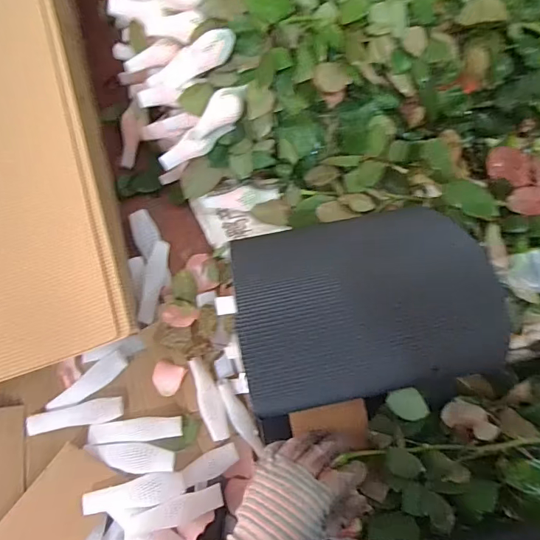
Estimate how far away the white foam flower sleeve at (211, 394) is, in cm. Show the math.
Edges: (195, 357), (221, 441)
Physical size ≈ 9.6 cm
Apparent size = √((221 − 195)² + (441 − 357)²) = 88 px
Focal length ≈ 440 px
Distance = focal length × physical size ÷ apparent size = 440 × 9.6 ÷ 88 = 48.0 cm
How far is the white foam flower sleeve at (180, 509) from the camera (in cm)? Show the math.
Edges: (125, 532), (222, 494)
Physical size ≈ 10.8 cm
Apparent size = √((222 − 125)² + (532 − 494)²) = 104 px
Distance = focal length × physical size ÷ apparent size = 440 × 10.8 ÷ 104 = 45.7 cm
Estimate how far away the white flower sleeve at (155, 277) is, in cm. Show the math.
Edges: (162, 240), (148, 325)
Physical size ≈ 10.5 cm
Apparent size = √((162 − 148)² + (325 − 240)²) = 86 px
Distance = focal length × physical size ÷ apparent size = 440 × 10.5 ÷ 86 = 53.7 cm
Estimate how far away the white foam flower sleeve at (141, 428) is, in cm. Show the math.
Edges: (87, 432), (183, 427)
Physical size ≈ 10.2 cm
Apparent size = √((183 − 87)² + (432 − 427)²) = 96 px
Distance = focal length × physical size ÷ apparent size = 440 × 10.2 ÷ 96 = 46.8 cm
